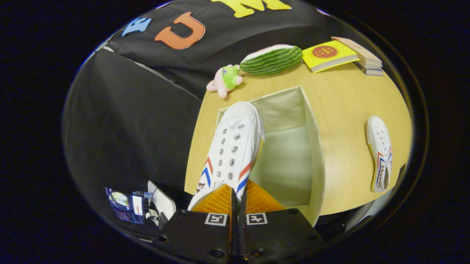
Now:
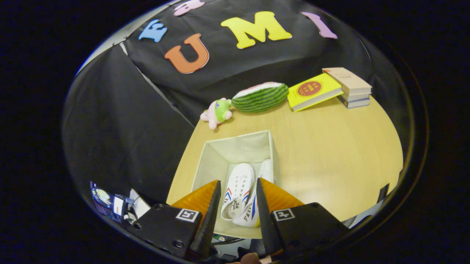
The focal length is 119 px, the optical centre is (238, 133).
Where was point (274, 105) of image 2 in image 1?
[290, 65]
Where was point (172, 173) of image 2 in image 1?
[186, 154]
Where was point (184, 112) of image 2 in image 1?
[188, 87]
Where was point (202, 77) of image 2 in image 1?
[201, 49]
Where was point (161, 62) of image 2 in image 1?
[152, 45]
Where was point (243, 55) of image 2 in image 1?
[244, 23]
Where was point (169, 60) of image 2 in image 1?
[161, 41]
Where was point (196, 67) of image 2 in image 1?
[192, 41]
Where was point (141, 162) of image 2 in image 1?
[152, 150]
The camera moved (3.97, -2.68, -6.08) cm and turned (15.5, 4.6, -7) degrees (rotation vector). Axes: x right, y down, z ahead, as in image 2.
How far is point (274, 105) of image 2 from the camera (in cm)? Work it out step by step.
Match in image 1: (290, 65)
Lens distortion: too large to triangulate
Estimated depth ≈ 52.5 cm
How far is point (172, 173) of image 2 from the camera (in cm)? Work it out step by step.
Match in image 1: (186, 154)
Lens distortion: too large to triangulate
Estimated depth ≈ 89.8 cm
